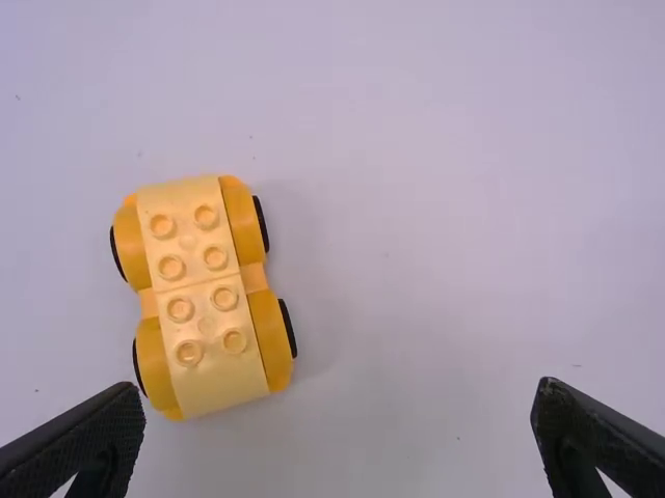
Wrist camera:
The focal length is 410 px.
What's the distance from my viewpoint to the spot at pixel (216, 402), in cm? I'd say 14.8 centimeters.
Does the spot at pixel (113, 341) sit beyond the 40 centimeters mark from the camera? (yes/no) no
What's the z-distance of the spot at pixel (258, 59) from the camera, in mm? Its depth is about 215 millimeters.
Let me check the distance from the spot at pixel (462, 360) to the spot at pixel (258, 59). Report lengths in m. I get 0.188 meters.
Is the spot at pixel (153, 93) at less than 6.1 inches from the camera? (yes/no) no
